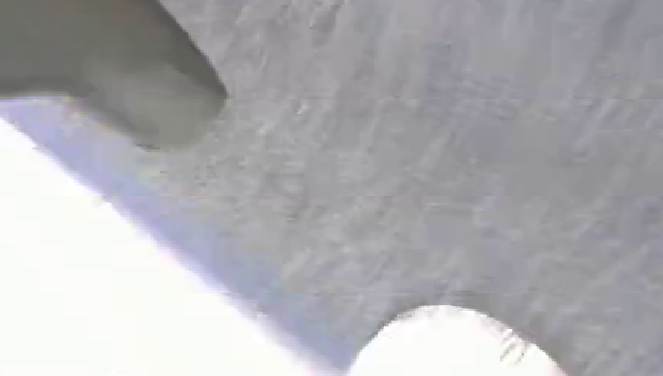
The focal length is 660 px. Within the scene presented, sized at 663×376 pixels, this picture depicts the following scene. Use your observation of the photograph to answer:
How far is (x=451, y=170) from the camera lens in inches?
33.51

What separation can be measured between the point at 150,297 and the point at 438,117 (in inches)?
28.51

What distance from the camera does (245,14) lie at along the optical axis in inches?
38.09

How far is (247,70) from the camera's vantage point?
0.994 metres

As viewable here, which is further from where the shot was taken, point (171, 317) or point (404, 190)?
point (171, 317)

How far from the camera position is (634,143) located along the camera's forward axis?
2.407 feet

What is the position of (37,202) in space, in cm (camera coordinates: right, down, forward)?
(-68.7, 3.0, 144.8)

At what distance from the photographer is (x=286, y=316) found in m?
1.071

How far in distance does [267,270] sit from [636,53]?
0.600m

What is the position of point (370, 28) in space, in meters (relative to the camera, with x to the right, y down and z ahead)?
(0.044, -0.199, 0.864)

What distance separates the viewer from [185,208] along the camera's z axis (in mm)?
1151

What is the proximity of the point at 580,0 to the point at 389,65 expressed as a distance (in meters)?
0.225

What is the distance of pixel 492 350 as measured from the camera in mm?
843

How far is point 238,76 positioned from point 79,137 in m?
0.461

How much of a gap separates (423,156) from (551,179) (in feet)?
0.515

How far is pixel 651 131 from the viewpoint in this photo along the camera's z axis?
722mm

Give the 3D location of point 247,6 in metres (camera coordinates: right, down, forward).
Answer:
(-0.125, -0.260, 0.965)

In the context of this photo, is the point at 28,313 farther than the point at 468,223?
Yes

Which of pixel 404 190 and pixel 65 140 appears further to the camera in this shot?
pixel 65 140

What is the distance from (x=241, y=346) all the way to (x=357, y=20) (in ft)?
1.969

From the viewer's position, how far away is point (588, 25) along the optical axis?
731 mm
